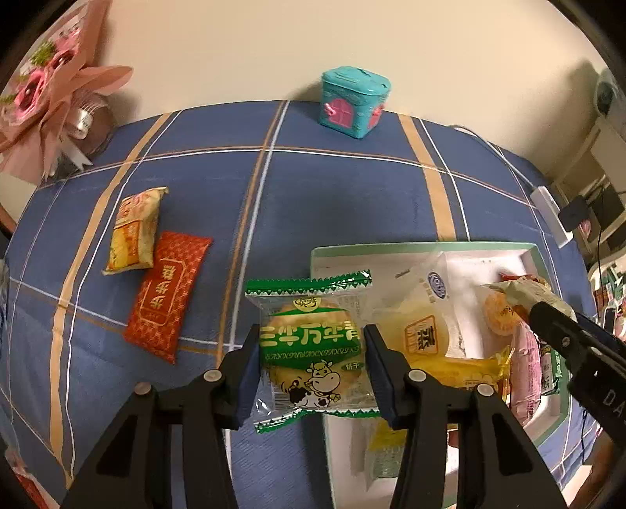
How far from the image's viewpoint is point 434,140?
311 mm

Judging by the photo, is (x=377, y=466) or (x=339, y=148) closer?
(x=377, y=466)

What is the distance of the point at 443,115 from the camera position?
0.33m

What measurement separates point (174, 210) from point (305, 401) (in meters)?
0.23

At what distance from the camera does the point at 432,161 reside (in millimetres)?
281

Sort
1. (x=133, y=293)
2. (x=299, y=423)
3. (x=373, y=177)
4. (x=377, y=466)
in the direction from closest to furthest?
(x=377, y=466) → (x=299, y=423) → (x=133, y=293) → (x=373, y=177)

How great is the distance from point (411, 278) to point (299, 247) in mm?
100

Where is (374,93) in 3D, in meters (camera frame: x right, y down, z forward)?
(0.075, -0.210, 0.225)

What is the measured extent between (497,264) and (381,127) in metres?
0.26

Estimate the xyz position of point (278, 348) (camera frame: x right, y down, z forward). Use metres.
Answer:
(-0.014, 0.034, 0.099)

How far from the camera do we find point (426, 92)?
297 mm

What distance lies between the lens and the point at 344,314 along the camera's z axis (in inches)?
4.24

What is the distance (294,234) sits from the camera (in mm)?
216

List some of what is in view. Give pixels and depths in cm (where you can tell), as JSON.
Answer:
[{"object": "teal toy box", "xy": [354, 102], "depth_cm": 24.0}, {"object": "pink bouquet", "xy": [42, 98]}, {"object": "yellow pack", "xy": [135, 231], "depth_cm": 17.2}, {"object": "blue plaid cloth", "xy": [313, 188], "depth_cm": 24.1}, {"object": "red pack", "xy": [166, 294], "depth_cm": 17.7}, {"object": "green-and-clear cow biscuit pack", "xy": [313, 345]}]

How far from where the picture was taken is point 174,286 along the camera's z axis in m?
0.18

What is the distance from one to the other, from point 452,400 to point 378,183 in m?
0.24

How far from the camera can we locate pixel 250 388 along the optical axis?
0.08 meters

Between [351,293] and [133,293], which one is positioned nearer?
[351,293]
